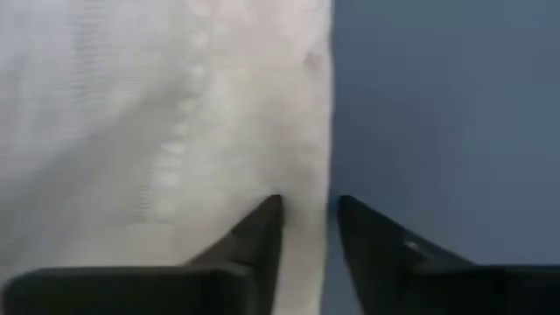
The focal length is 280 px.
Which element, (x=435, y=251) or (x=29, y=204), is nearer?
(x=435, y=251)

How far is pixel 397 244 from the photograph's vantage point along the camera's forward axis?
6.7 centimetres

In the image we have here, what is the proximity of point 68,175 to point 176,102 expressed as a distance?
0.144 feet

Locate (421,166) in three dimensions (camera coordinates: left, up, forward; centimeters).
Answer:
(-5.4, -0.3, 11.0)

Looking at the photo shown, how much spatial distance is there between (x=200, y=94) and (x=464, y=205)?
0.11 meters

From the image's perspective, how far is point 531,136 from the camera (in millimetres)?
112

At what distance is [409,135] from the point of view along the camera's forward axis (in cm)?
10.7

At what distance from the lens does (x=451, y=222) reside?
11.5 centimetres

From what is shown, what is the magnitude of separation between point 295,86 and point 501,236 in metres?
0.11

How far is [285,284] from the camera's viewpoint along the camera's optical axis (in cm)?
10.8

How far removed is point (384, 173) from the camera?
10.8 centimetres

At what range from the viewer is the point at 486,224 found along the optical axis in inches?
4.60

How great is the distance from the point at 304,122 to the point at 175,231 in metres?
0.06

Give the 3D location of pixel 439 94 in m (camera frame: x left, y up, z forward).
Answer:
(-0.059, 0.025, 0.106)

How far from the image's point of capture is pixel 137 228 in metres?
0.10

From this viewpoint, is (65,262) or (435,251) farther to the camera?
(65,262)

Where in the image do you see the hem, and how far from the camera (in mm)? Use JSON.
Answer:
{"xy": [306, 131], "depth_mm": 100}
